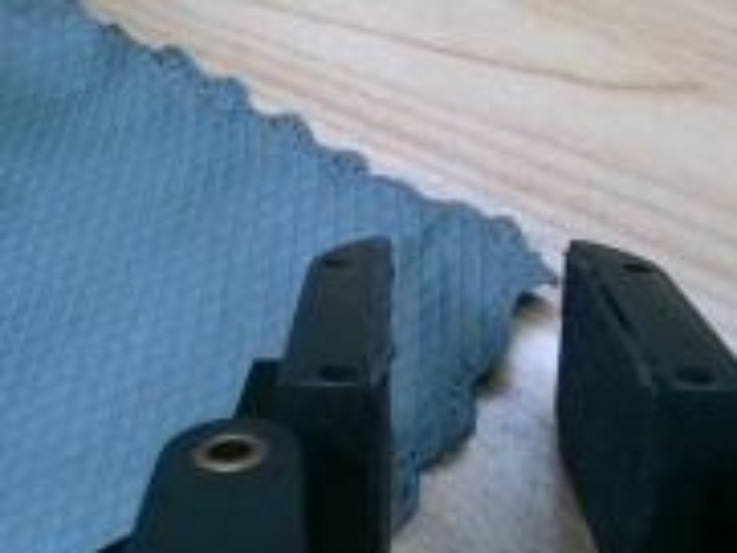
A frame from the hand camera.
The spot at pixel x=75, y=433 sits 12.2 cm from the camera.
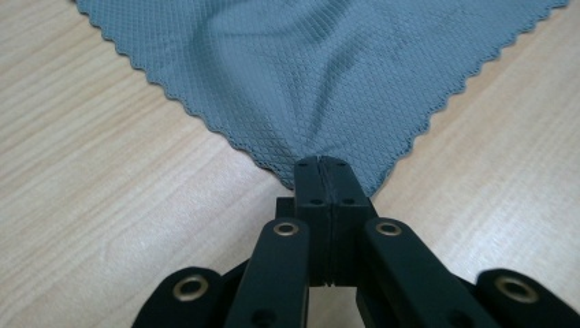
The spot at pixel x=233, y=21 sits 15.1 cm from the camera.
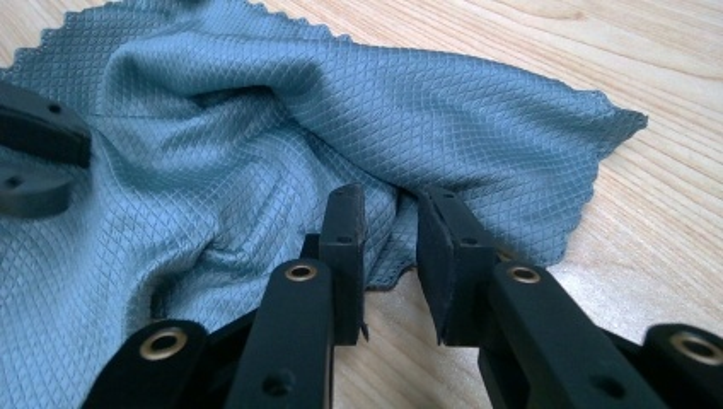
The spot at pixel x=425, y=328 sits 10.8 cm from the camera.
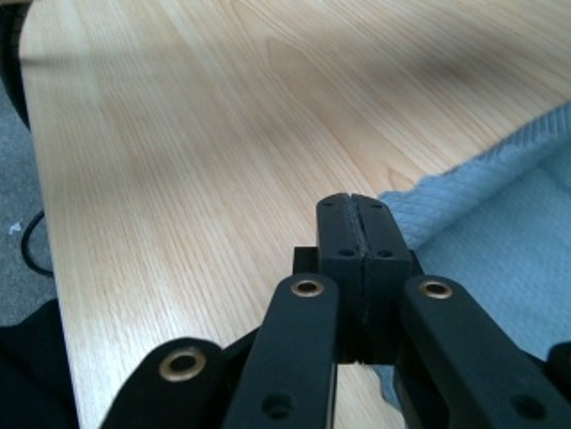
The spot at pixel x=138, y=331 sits 13.6 cm from the camera.
